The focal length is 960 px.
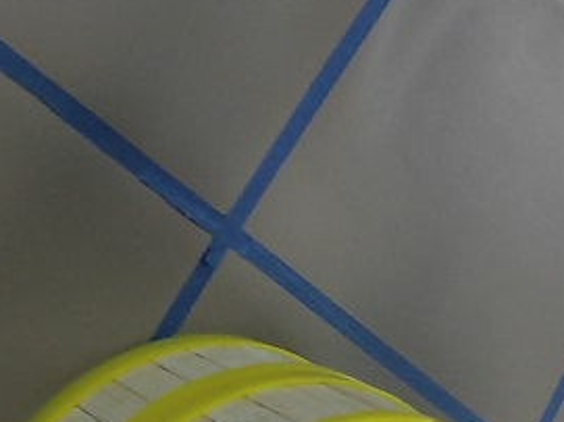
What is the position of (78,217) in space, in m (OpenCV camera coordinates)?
(-0.082, 0.003, 0.384)

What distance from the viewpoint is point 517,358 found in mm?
545

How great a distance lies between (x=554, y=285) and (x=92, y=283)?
0.920ft

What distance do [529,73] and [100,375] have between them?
281 mm

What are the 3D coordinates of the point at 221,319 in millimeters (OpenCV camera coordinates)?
(-27, 48, 429)

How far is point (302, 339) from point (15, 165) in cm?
16.5

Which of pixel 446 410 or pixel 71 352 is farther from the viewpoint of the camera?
pixel 446 410

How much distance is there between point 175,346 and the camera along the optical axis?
0.405 metres

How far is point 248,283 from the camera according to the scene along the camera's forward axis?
0.436 metres

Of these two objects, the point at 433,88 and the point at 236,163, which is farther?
the point at 433,88

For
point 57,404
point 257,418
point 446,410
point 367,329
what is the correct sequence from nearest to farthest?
point 257,418 → point 57,404 → point 367,329 → point 446,410

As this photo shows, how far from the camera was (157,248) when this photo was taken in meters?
0.406

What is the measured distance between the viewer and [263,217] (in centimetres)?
43.7

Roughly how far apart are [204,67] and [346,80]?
0.252 ft

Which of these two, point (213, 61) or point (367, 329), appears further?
point (367, 329)

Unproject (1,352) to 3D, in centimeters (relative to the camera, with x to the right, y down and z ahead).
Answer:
(-11.1, 5.6, 37.1)

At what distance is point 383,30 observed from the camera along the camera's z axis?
464mm

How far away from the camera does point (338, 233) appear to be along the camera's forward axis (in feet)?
1.519

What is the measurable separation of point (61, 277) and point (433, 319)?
20.8 cm

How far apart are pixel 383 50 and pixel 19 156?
0.616ft

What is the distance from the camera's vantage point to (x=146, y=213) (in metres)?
0.402

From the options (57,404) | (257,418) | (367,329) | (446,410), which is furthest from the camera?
(446,410)

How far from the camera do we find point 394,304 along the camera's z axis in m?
0.489
